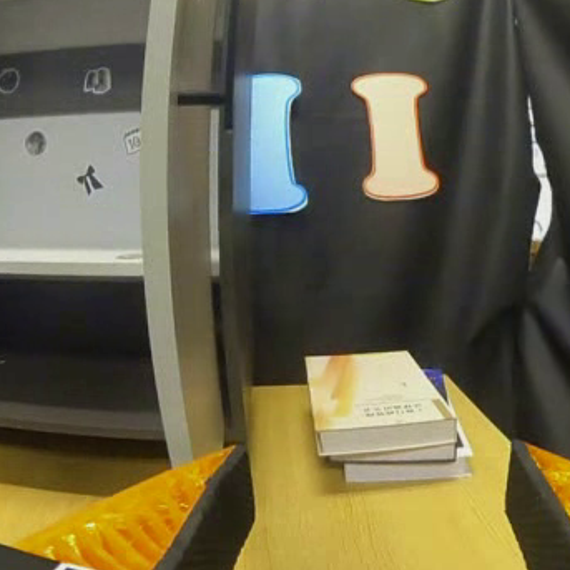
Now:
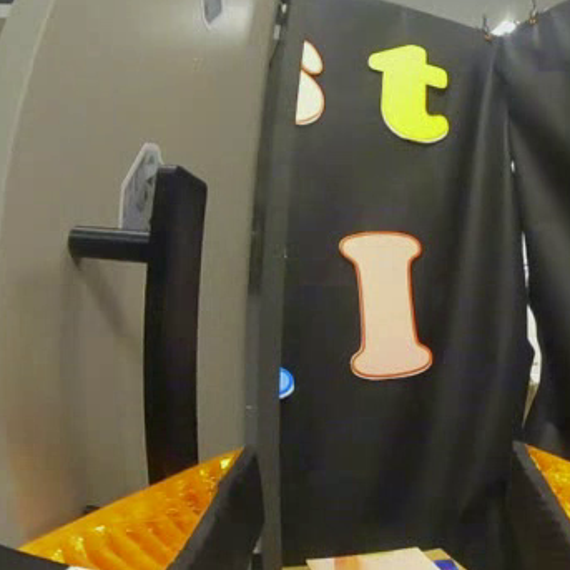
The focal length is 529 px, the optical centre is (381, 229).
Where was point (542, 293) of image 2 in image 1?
[544, 129]
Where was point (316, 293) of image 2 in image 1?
[331, 123]
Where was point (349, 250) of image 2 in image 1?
[360, 88]
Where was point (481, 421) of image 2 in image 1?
[489, 244]
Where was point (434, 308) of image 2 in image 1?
[440, 140]
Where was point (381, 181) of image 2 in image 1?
[392, 37]
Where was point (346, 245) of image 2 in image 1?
[357, 84]
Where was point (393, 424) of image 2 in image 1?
[404, 241]
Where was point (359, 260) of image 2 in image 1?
[370, 96]
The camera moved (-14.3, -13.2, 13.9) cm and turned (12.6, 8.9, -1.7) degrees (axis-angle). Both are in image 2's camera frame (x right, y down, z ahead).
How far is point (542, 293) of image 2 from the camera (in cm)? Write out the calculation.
Match in image 1: (544, 129)
Lens distortion: too large to triangulate
Depth by eye ≈ 102.4 cm
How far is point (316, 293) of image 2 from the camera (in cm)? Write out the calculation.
Match in image 1: (331, 123)
Lens distortion: too large to triangulate
Depth by eye ≈ 88.3 cm
